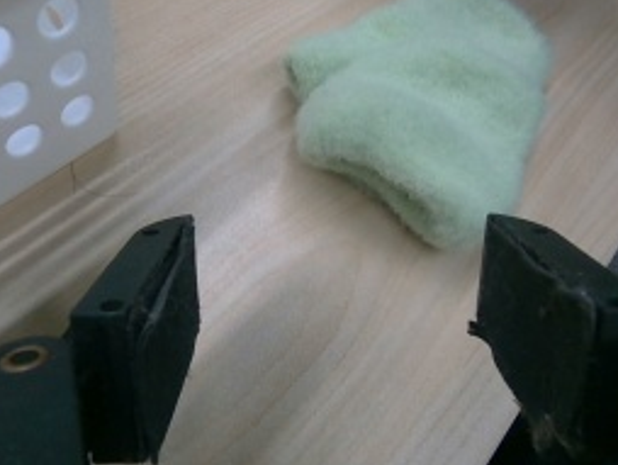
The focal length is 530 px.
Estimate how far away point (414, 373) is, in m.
0.141
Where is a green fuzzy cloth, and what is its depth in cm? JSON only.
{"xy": [419, 83], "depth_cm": 16.9}
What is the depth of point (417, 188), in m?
0.143
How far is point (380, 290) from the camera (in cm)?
15.1
